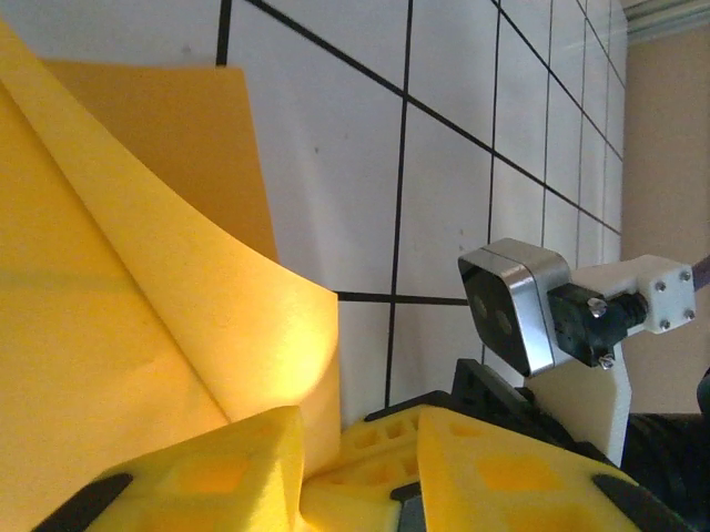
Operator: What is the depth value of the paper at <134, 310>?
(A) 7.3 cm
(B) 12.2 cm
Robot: B
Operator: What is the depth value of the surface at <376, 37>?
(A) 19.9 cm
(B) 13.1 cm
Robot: A
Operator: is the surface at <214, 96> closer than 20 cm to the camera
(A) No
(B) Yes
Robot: B
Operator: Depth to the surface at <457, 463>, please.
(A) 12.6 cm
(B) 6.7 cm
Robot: B
